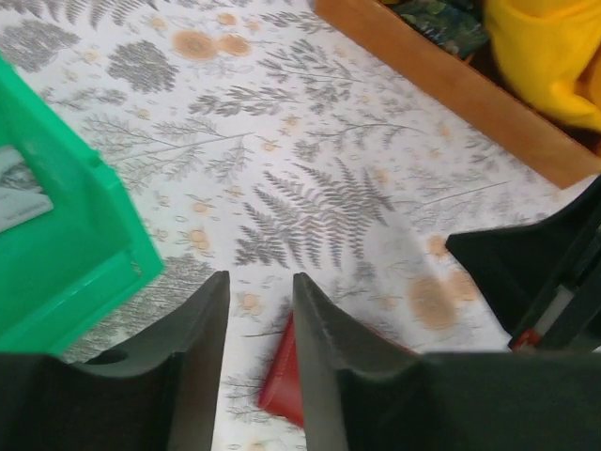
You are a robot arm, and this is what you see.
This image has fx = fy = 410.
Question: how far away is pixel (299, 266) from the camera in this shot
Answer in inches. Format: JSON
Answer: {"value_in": 12.1}

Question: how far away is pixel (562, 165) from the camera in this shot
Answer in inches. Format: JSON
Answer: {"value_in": 17.6}

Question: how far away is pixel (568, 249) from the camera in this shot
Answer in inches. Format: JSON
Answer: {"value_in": 8.1}

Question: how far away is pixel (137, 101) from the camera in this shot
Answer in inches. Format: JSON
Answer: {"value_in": 12.7}

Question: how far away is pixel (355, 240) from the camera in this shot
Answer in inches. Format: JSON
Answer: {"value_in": 13.3}

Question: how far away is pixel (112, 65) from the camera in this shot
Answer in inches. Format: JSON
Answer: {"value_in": 13.0}

